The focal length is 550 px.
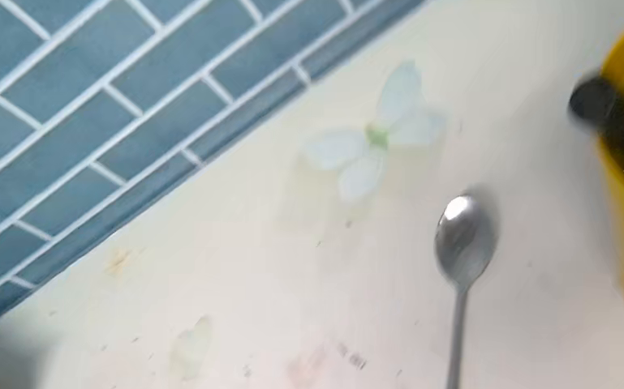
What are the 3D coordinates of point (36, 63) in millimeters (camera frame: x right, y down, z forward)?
(-197, -86, 450)

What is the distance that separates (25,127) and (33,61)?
0.188ft

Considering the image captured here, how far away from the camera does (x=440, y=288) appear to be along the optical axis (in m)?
0.31

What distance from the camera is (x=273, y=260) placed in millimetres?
401

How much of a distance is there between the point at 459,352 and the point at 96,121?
0.35 m

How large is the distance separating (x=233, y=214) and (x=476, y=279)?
0.22 m

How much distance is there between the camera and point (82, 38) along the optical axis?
0.44m

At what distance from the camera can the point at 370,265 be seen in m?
0.35

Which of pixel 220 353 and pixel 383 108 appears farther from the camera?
pixel 383 108

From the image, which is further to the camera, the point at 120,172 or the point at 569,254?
the point at 120,172

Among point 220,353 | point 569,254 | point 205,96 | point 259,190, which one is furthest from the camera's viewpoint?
point 205,96

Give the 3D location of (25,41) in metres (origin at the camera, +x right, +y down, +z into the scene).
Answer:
(-0.198, -0.097, 0.439)

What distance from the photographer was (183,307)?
427 mm

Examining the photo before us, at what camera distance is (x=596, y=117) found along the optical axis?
0.502ft

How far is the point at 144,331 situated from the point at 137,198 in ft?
0.50

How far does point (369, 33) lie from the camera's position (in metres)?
0.49

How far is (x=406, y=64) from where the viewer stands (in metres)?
0.42

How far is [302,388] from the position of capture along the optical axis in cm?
33.2

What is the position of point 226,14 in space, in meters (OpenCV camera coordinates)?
(-0.061, -0.126, 0.457)

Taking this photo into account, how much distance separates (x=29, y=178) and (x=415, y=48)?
342 millimetres

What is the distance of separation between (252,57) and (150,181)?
0.495 feet

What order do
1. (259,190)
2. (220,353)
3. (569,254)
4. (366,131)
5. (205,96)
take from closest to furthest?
(569,254)
(220,353)
(366,131)
(259,190)
(205,96)
